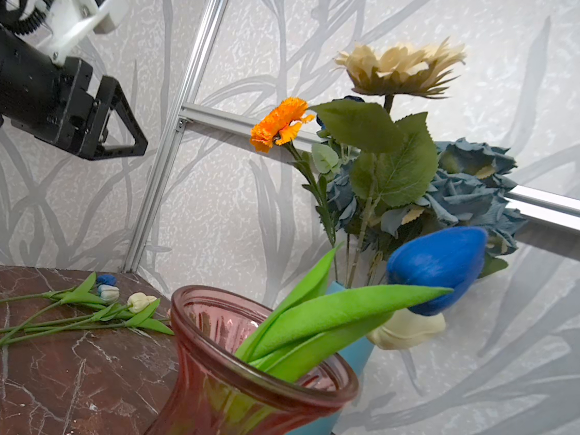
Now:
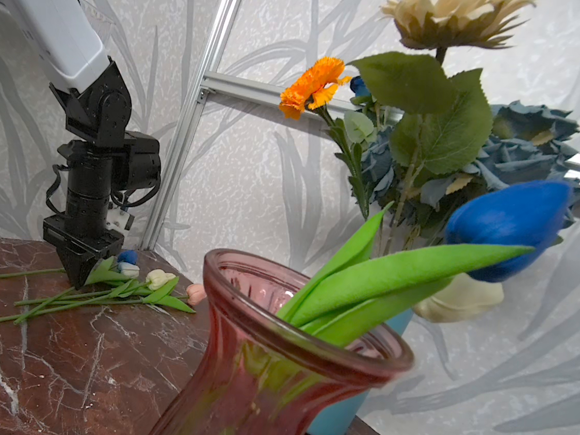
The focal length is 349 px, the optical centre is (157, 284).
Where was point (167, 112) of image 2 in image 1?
[148, 140]
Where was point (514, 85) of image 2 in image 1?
[462, 122]
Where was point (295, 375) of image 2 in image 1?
[252, 407]
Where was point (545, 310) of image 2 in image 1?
[500, 328]
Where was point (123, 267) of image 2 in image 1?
[103, 290]
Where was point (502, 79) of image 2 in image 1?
[451, 116]
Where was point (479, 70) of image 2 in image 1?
[424, 114]
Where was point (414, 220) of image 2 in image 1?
[377, 246]
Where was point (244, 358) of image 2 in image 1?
[208, 391]
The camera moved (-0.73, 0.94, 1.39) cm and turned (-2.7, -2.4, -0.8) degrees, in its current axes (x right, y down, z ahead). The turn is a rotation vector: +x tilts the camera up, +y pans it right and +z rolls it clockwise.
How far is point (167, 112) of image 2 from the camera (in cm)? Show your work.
In image 1: (148, 140)
Lens distortion: small, but non-square pixels can throw off triangulation
Depth by eye: about 81.8 cm
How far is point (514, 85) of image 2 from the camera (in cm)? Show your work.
In image 1: (462, 122)
Lens distortion: small, but non-square pixels can throw off triangulation
Depth by eye: about 45.6 cm
